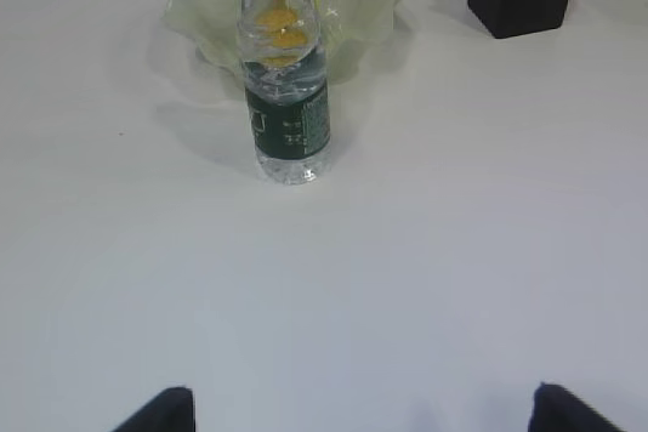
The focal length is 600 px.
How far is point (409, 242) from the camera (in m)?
0.43
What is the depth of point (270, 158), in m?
0.45
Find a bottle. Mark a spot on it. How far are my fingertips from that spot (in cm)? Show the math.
Where the fingertips would meet: at (362, 429), depth: about 12.0 cm
Bottle: at (279, 30), depth: about 37.4 cm
Forward = object depth - fingertip depth = 37.4 - 12.0 = 25.4 cm
Right of the fingertips: about -4.7 cm
Down from the fingertips: about -18.2 cm
Distance = sqrt(forward^2 + right^2 + down^2) = sqrt(25.4^2 + (-4.7)^2 + (-18.2)^2) = 31.6 cm
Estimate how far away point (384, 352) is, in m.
0.38
